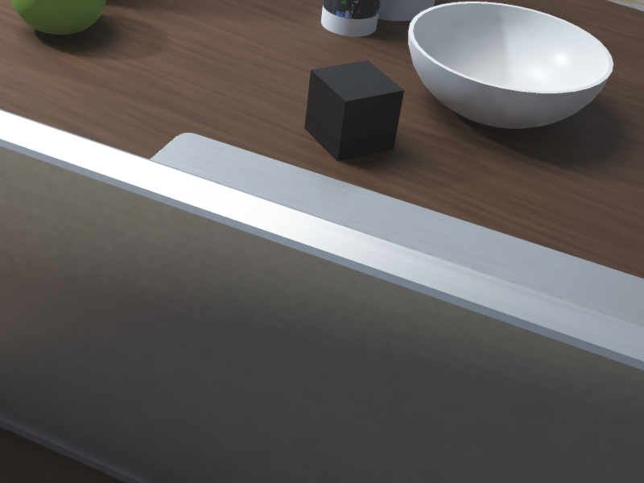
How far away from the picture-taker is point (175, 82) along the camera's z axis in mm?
635

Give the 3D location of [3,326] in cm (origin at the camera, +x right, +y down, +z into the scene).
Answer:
(-9.5, 2.5, 26.7)

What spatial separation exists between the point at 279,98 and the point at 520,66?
0.632 ft

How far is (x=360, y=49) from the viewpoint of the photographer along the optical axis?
0.71 m

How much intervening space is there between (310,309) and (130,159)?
45mm

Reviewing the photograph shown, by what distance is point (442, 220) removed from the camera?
51.4 centimetres

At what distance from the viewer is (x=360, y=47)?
71.2 cm

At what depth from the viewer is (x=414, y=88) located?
0.67 m

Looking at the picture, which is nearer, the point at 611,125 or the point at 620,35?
the point at 611,125

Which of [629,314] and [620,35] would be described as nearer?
[629,314]

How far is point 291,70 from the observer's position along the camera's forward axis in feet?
2.19

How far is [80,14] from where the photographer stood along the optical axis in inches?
25.46

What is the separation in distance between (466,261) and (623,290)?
0.278 ft

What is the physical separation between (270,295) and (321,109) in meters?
0.41

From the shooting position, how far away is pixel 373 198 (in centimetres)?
52.4

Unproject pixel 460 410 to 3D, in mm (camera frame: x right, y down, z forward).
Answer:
(28, 34, 182)

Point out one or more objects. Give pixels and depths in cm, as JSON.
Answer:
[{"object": "bowl", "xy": [506, 61], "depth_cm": 68.9}]

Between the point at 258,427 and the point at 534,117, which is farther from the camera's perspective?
the point at 534,117
